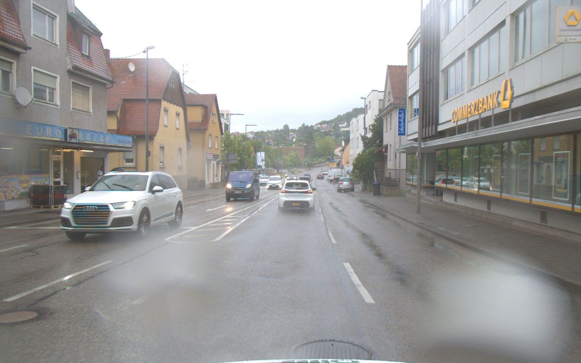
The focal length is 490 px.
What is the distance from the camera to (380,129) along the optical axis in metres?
54.9

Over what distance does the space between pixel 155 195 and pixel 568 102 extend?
479 inches

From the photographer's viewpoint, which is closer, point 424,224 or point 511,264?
point 511,264

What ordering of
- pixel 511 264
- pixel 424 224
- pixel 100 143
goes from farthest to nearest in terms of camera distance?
pixel 100 143 > pixel 424 224 > pixel 511 264

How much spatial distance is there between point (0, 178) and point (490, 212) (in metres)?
19.7

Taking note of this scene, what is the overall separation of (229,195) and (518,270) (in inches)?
989

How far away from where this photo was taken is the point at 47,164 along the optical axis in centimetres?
2611

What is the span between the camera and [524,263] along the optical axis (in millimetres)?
9136

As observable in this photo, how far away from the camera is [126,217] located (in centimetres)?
1224

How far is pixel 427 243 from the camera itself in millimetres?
12831

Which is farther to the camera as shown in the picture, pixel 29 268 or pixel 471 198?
pixel 471 198

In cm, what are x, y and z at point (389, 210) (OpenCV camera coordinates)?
(470, 153, 2427)

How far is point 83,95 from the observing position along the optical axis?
26.6 metres

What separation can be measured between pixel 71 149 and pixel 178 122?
21.6m

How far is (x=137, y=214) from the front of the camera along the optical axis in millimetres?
12367

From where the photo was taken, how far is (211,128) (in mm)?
57533

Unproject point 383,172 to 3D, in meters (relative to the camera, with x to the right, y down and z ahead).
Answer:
(9.26, -0.56, 51.48)

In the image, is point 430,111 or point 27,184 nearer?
point 27,184

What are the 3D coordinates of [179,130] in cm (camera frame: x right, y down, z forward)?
(-1031, -408, 4367)

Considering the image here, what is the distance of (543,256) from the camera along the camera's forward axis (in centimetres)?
992

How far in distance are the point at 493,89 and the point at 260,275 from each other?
14.0 meters

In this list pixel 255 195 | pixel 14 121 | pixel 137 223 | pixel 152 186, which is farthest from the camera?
pixel 255 195

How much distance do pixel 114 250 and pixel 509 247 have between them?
31.0ft
